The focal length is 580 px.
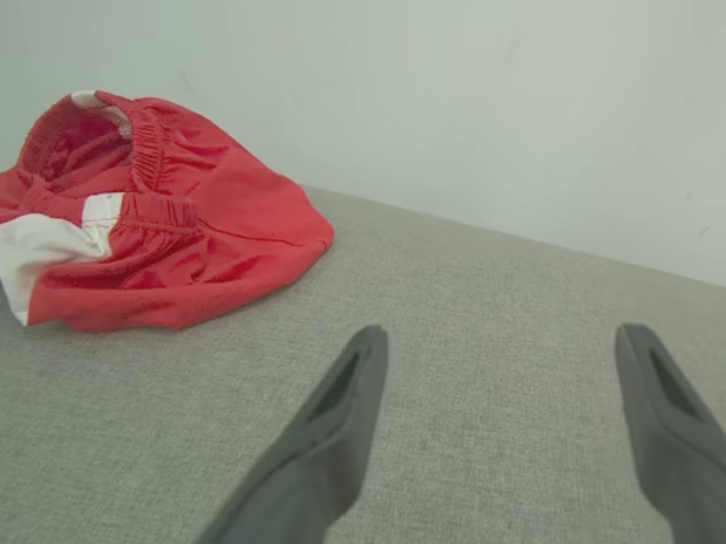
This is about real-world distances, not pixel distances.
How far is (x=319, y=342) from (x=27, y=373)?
0.122 m

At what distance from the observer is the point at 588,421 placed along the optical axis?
0.850ft

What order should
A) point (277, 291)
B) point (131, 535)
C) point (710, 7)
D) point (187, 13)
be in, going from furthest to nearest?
point (187, 13) → point (710, 7) → point (277, 291) → point (131, 535)

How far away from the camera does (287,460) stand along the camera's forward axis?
0.078 metres

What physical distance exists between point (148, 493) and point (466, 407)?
134mm

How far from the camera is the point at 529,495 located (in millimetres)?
222

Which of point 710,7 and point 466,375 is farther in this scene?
point 710,7

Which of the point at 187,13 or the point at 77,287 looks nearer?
the point at 77,287

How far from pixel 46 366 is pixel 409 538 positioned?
17.5 cm

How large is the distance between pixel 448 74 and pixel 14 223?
1.420ft

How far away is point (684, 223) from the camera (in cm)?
59.6

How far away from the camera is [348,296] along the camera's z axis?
337 millimetres

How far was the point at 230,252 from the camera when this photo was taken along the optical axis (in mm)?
346

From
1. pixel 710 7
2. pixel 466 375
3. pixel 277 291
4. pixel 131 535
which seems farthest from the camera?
pixel 710 7

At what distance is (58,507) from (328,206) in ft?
0.968

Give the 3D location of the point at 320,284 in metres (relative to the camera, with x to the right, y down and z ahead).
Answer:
(-0.023, 0.008, 0.346)

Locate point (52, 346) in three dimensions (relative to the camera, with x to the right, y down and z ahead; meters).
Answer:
(-0.136, 0.034, 0.284)

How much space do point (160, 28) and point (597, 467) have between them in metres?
0.608

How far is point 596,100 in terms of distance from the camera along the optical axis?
0.570 metres

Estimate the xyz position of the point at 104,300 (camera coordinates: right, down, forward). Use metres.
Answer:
(-0.111, 0.014, 0.279)

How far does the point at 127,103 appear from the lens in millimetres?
395

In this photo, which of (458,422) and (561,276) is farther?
(561,276)

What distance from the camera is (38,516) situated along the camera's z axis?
0.212 metres
